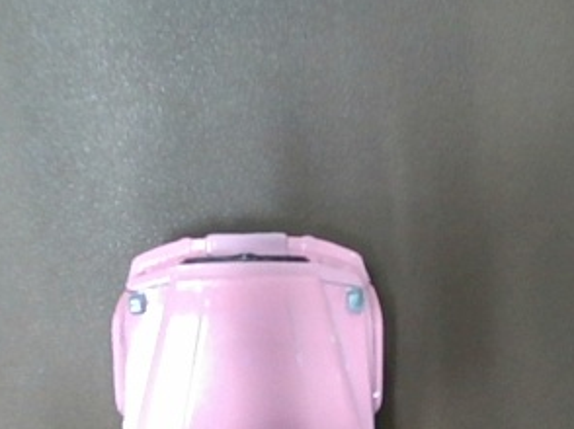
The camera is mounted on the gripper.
Q: Tell me the distance from the viewpoint to pixel x=327, y=16. Tell me briefly.
A: It's about 6.2 inches away.
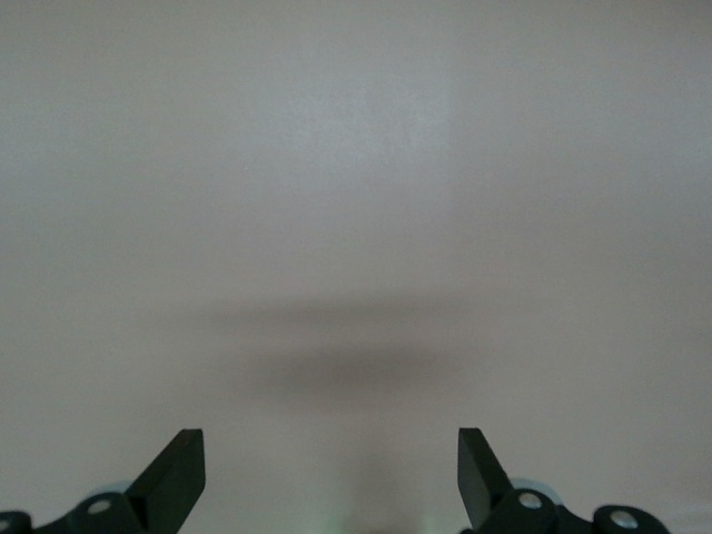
Q: Tell me the distance from the viewpoint to pixel x=53, y=148. Tell me briefly.
A: It's about 22.1 inches away.
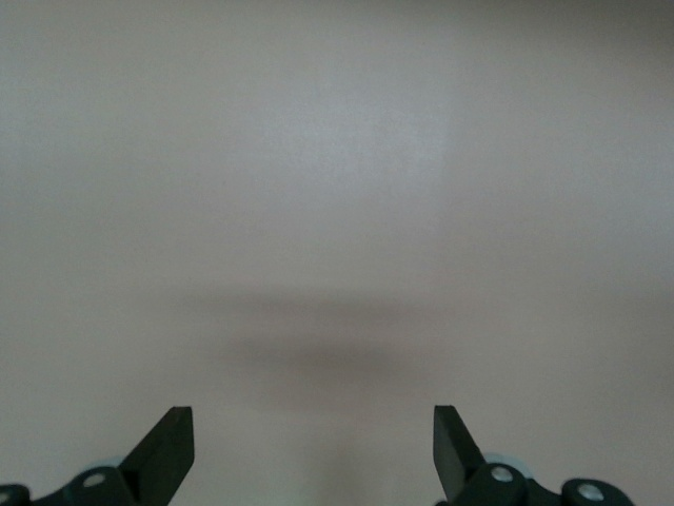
Q: Tell me the distance from the viewpoint to pixel x=507, y=104. Tell me briefly.
A: It's about 23.1 inches away.
